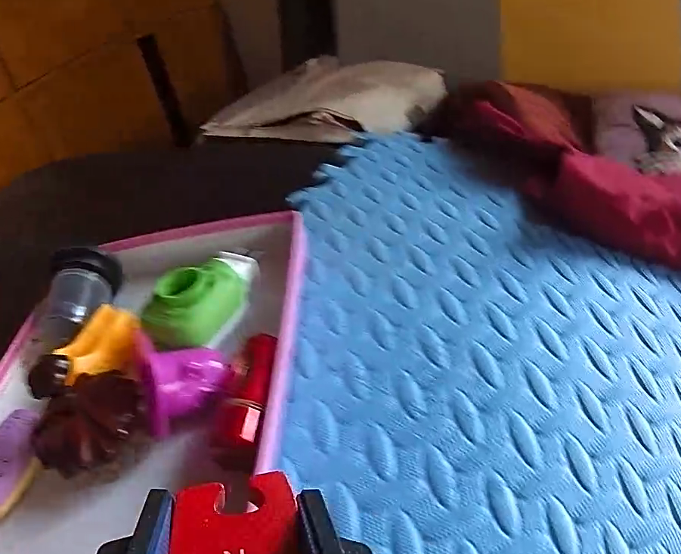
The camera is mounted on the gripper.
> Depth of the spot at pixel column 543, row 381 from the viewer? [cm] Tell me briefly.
22.4 cm from the camera.
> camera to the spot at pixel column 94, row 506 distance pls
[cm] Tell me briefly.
Depth: 18.3 cm.
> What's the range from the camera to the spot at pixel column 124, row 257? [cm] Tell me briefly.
I'd estimate 32.9 cm.
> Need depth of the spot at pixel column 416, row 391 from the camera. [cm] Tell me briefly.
The camera is 22.6 cm from the spot at pixel column 416, row 391.
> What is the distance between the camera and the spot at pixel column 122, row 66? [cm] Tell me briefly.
The depth is 102.5 cm.
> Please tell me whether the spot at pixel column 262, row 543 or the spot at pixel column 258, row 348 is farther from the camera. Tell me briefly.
It's the spot at pixel column 258, row 348.
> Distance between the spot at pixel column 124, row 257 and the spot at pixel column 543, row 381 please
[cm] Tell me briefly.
About 29.8 cm, straight-line.
